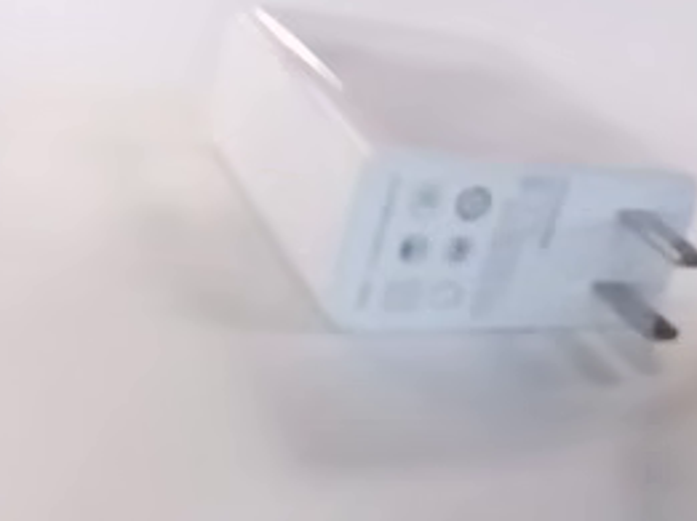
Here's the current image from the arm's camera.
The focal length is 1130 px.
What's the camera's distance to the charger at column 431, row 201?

14.5 cm.

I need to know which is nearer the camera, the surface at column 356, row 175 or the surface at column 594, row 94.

The surface at column 356, row 175.

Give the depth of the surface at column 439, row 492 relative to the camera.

12.5 cm.

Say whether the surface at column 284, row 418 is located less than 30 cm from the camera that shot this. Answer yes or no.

Yes.

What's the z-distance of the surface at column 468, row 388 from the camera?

14.7 cm.

